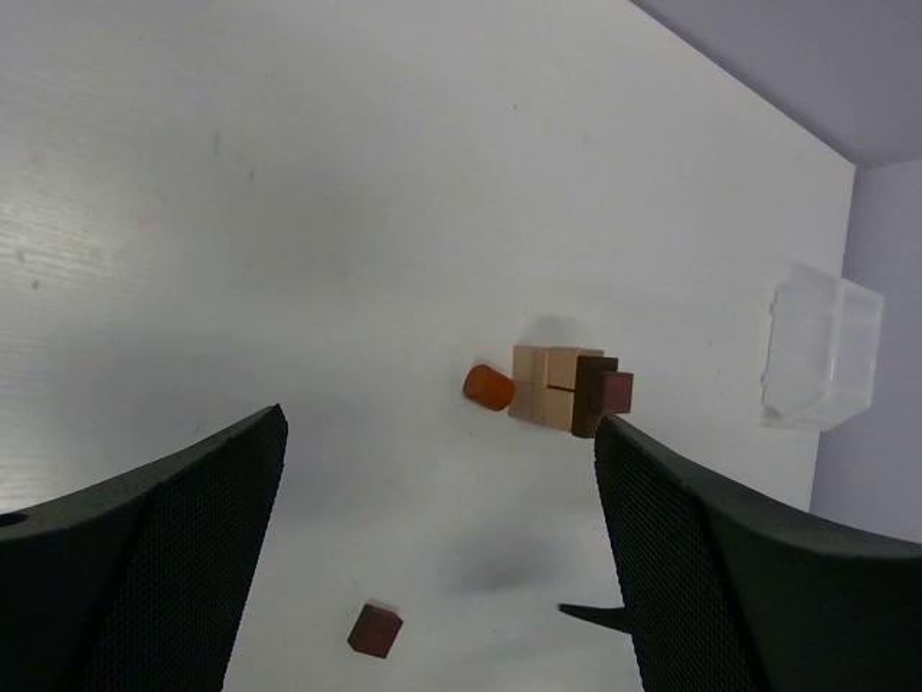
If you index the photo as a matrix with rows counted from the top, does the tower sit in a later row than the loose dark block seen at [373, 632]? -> no
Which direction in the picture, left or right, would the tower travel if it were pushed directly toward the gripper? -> left
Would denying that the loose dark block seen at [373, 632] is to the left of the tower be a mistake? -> yes
